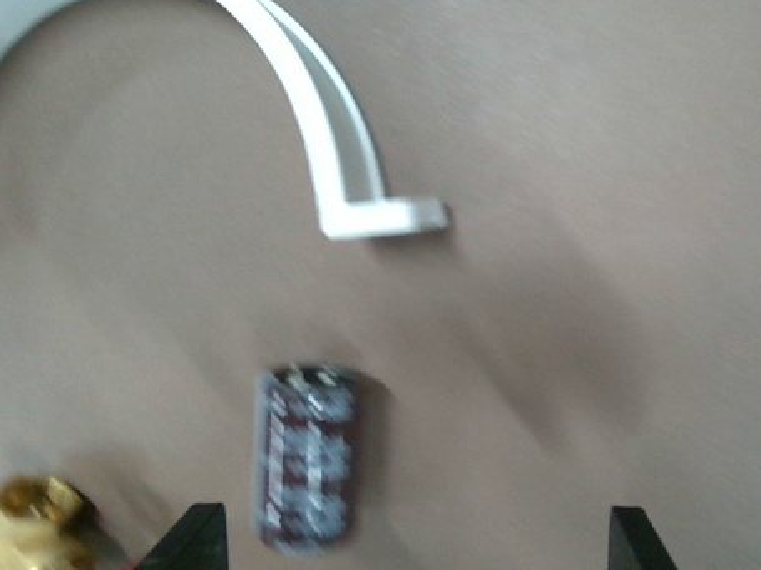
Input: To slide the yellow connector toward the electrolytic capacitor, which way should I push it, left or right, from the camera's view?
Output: Right
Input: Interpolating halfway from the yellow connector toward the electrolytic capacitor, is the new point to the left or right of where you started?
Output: Right
